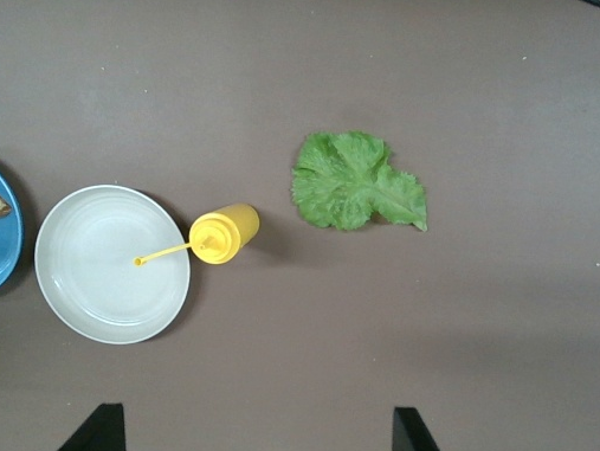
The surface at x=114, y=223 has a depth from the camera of fifty-six centimetres.
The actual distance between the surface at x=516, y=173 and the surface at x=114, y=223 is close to forty-eight centimetres.
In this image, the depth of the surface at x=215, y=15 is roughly fifty-three centimetres.
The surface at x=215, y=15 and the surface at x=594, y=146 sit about forty-five centimetres from each other.
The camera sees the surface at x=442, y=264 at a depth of fifty-four centimetres.
